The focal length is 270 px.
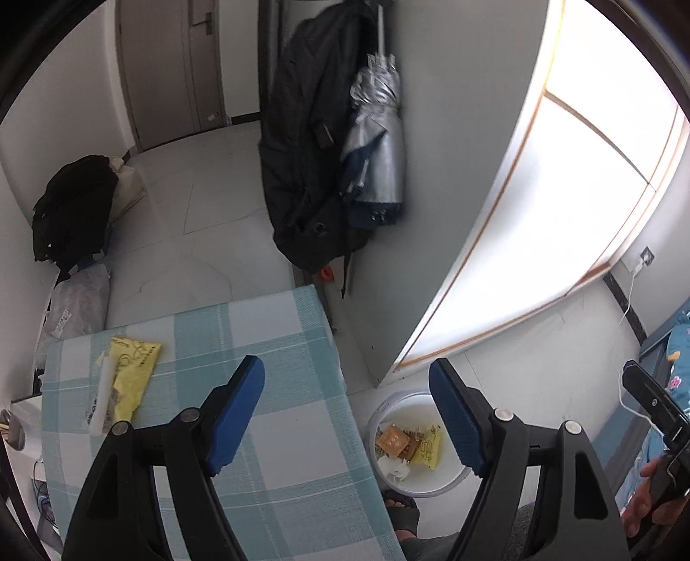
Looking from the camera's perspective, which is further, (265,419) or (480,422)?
(265,419)

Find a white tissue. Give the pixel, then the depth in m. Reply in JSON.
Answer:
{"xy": [395, 468], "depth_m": 0.506}

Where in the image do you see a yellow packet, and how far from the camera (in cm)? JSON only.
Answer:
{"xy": [429, 447], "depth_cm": 48.5}

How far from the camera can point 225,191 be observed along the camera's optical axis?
3.685 feet

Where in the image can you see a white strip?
[101, 399]

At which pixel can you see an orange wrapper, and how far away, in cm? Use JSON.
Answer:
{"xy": [393, 440], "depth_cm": 54.1}

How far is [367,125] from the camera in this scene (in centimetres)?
24.8

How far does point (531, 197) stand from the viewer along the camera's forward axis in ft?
0.73

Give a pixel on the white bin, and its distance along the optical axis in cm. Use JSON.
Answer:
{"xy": [449, 483], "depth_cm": 33.3}

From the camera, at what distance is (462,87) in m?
0.17

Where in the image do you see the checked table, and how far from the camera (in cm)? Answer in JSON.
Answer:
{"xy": [276, 432], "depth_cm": 21.2}

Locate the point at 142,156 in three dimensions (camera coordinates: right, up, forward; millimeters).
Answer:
(-1621, 1105, 1454)

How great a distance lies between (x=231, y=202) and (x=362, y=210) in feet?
3.18

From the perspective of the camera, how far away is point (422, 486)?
0.38 meters

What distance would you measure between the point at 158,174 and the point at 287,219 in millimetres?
1550

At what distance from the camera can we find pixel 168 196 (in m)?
1.10

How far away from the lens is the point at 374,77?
0.23 meters

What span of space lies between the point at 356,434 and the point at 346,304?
54.4cm

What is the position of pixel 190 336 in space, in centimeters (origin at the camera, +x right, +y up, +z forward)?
(-16.9, -4.6, 25.5)

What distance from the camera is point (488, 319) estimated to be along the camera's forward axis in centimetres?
52.2

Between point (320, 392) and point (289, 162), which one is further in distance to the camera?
point (289, 162)

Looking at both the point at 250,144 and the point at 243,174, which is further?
the point at 250,144

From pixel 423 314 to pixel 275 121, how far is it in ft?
1.06
